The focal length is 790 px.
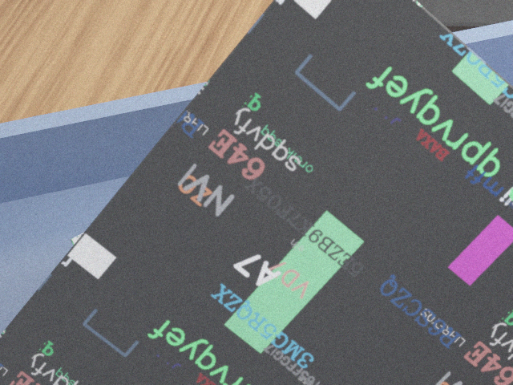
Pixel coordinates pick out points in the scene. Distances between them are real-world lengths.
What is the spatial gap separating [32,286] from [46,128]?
106 millimetres

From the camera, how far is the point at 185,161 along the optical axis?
11.84 inches

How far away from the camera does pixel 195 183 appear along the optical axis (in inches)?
11.92

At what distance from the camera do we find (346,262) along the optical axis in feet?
1.010

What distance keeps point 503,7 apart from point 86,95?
33.2 centimetres

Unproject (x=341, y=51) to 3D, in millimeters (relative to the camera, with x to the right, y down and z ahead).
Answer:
(31, -51, 288)

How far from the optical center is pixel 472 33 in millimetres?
526

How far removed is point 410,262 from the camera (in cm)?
30.7

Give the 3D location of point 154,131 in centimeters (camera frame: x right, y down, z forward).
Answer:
(-6.8, -4.1, 52.5)

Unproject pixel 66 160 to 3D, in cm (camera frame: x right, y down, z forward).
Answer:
(-12.7, -2.1, 53.1)

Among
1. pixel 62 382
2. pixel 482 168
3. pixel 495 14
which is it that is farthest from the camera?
pixel 495 14

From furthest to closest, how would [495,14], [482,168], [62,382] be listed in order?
1. [495,14]
2. [62,382]
3. [482,168]

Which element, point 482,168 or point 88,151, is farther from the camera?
point 88,151

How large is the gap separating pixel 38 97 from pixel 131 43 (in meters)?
0.084

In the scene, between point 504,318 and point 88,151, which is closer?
point 504,318

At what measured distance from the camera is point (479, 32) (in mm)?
527

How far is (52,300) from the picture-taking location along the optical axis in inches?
12.47

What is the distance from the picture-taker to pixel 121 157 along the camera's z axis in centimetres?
54.2

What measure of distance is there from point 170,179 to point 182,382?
0.279 ft

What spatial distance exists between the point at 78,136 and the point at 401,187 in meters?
0.274

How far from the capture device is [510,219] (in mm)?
301
